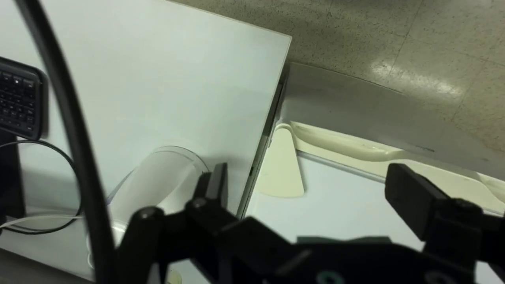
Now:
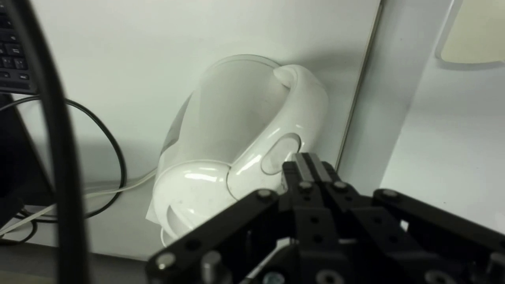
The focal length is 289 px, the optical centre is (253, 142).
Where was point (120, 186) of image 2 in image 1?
[76, 214]
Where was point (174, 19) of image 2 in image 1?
[139, 117]
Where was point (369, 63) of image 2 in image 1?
[254, 168]
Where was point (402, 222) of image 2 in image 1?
on the gripper
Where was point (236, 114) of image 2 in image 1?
[147, 194]
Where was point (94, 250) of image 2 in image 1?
[42, 261]
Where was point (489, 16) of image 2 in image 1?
[275, 173]
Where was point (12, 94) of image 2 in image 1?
[17, 137]
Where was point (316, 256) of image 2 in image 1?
on the gripper
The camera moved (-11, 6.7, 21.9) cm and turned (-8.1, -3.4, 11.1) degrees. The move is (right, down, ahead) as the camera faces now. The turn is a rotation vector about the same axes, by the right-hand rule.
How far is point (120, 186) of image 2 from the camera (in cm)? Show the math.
In image 1: (76, 214)
Lens distortion: small
With the camera's turn undone = (76, 214) rotated by (8.1, 3.4, -11.1) degrees = (116, 199)
Shift in y = 199 - 186 = 13 px
Pixels from centre = 199 - 142 = 57 px
Depth = (focal length * move down - pixels from centre * move ahead) / shift = (289 * 6.7 - 57 * 21.9) / 13 = (1936.3 - 1248.3) / 13 = 688 / 13 = 52.9 cm
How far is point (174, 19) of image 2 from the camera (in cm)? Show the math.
In image 1: (139, 117)
Lens distortion: small
With the camera's turn undone = (139, 117) rotated by (8.1, 3.4, -11.1) degrees = (150, 97)
Shift in y = 97 - 19 = 78 px
Pixels from centre = 97 - 142 = -45 px
Depth = (focal length * move down - pixels from centre * move ahead) / shift = (289 * 6.7 - (-45) * 21.9) / 78 = (1936.3 - (-985.5)) / 78 = 2921.8 / 78 = 37.5 cm
